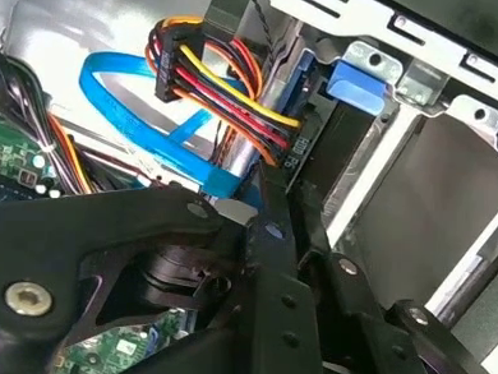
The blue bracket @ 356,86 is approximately 0.4 in in width.
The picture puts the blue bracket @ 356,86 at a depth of 5.7 in.
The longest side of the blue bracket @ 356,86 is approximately 0.7 in.
